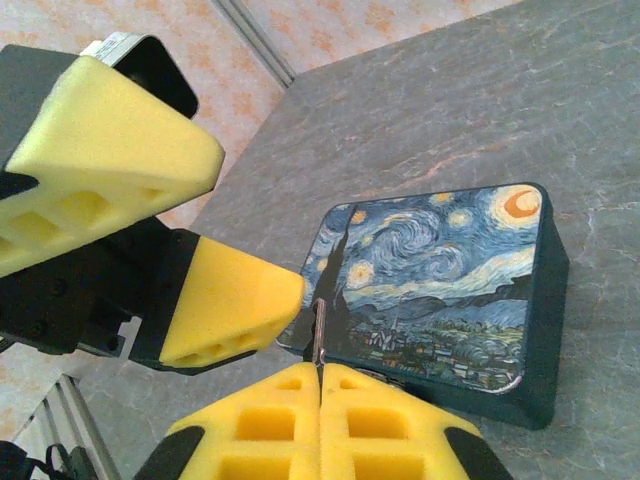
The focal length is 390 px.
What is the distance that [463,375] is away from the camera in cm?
19.3

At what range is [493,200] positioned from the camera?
243 mm

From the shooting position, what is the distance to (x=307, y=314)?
28.3 cm

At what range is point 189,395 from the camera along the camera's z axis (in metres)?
0.428

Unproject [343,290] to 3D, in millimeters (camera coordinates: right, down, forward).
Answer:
(14, 38, 276)

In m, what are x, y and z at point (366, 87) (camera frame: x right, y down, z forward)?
(0.065, -0.230, 0.602)

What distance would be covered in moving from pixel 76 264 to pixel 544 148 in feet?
1.157

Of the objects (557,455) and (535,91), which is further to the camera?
(535,91)

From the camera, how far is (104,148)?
3.21 inches

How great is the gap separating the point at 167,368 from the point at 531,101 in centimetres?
39.0

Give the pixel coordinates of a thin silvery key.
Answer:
[320,328]

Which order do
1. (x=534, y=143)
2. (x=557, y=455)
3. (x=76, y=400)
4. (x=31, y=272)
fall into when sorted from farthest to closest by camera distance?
(x=76, y=400) > (x=534, y=143) > (x=557, y=455) > (x=31, y=272)

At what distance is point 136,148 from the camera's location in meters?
0.085

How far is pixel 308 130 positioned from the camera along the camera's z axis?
63.4cm

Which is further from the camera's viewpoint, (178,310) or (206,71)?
(206,71)

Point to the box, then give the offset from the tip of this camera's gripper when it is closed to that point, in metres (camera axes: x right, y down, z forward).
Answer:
(440, 285), offset (0.068, -0.006, 0.137)

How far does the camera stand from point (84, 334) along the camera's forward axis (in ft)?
0.505

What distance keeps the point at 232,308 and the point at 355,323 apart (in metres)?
0.117

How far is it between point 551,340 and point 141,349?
21.4 centimetres
